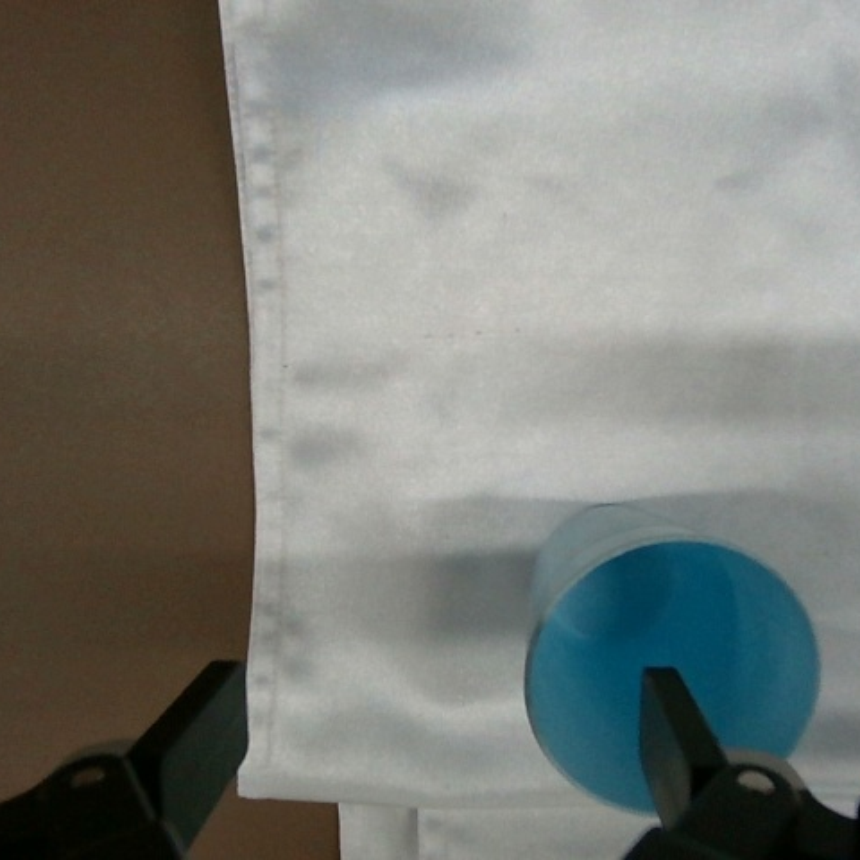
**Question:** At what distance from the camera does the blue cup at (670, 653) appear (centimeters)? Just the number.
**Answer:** 24.7

